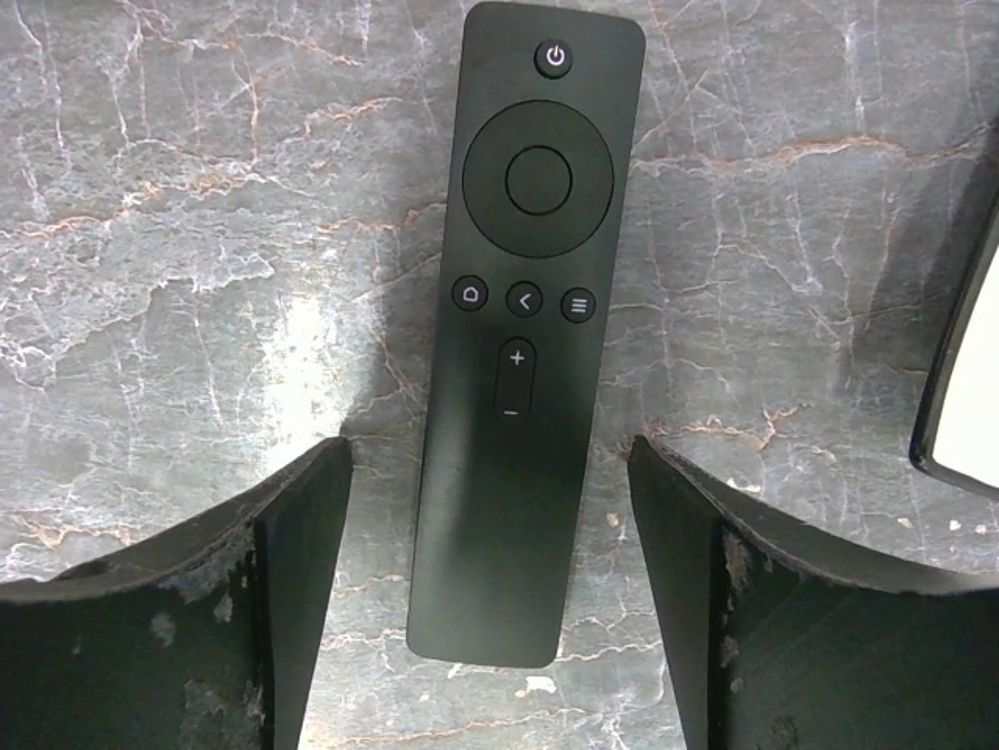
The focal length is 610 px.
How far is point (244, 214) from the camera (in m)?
0.14
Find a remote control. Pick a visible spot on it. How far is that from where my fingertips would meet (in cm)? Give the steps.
Where the fingertips would meet: at (487, 451), depth: about 14.9 cm
Remote control: at (550, 82), depth: about 12.7 cm
Forward = object depth - fingertip depth = 12.7 - 14.9 = -2.2 cm
Right of the fingertips: about 1.3 cm
Down from the fingertips: about -8.0 cm
Distance = sqrt(forward^2 + right^2 + down^2) = sqrt((-2.2)^2 + 1.3^2 + (-8.0)^2) = 8.4 cm
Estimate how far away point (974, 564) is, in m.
0.16
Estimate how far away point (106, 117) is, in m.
0.14
